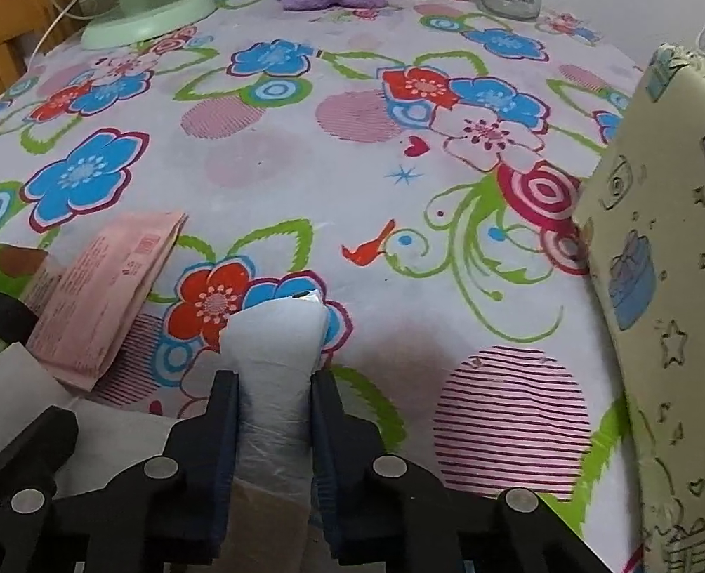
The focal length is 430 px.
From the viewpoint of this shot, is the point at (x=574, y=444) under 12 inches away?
yes

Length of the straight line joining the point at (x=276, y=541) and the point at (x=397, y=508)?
approximately 1.7 inches

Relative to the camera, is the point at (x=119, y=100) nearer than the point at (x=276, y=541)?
no

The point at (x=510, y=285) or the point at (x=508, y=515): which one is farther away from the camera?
the point at (x=510, y=285)

